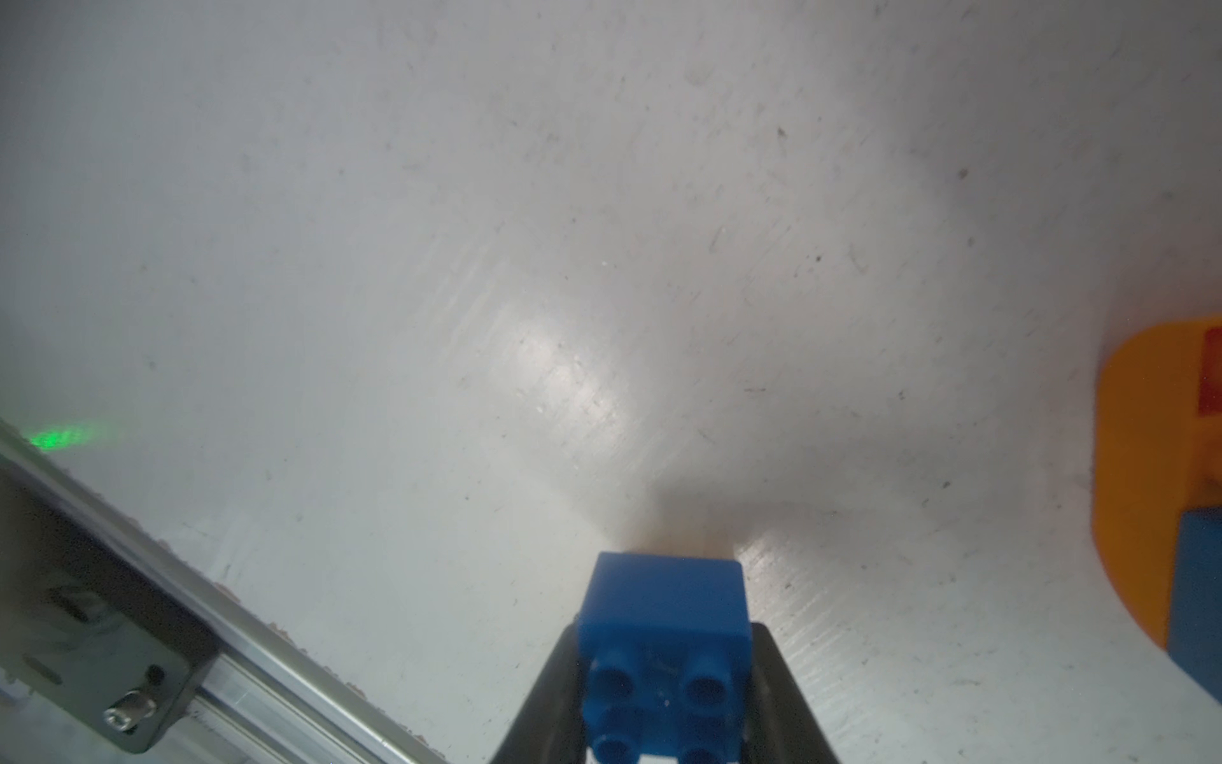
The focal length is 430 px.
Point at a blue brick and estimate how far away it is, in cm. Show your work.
Pixel: (664, 624)
Opposite edges: (583, 658), (751, 658)
Span in pixels = 751 - 583 = 168 px
True span ≈ 3.0 cm
Distance = focal length × true span / span in pixels = 430 × 3.0 / 168 = 7.7 cm
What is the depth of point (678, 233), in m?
0.089
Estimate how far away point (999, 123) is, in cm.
7.7
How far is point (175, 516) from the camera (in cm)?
13.1
